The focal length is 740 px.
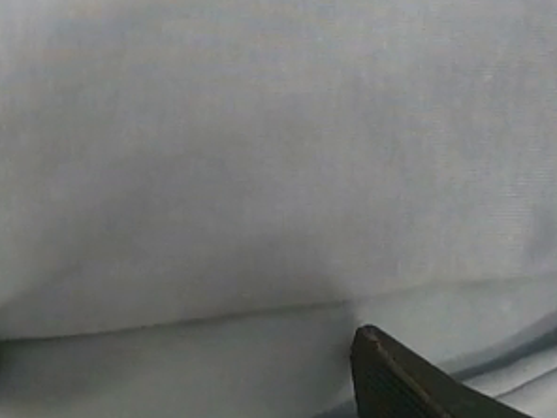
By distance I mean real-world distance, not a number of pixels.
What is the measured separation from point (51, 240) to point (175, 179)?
2.7cm

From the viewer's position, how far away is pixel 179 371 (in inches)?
5.98

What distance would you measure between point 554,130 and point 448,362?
51 mm

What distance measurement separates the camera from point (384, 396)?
12.8 cm

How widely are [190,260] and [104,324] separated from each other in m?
0.022

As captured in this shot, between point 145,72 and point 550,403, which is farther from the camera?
point 550,403

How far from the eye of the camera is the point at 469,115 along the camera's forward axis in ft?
0.488

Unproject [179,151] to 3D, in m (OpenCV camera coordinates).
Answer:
(-0.019, -0.011, 0.142)

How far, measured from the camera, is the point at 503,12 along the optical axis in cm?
14.5

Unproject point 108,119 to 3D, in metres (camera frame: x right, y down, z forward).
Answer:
(-0.033, -0.017, 0.139)

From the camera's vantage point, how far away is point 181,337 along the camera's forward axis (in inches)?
5.92

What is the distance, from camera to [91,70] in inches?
5.40

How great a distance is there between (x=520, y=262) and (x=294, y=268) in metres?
0.046

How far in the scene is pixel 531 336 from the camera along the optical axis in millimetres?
160

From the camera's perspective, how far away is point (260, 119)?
14.3cm

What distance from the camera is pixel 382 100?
0.146 meters

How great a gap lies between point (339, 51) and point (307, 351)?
0.060m

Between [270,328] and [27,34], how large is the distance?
0.245ft

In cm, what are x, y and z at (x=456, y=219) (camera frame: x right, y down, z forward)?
(3.5, 0.2, 15.3)
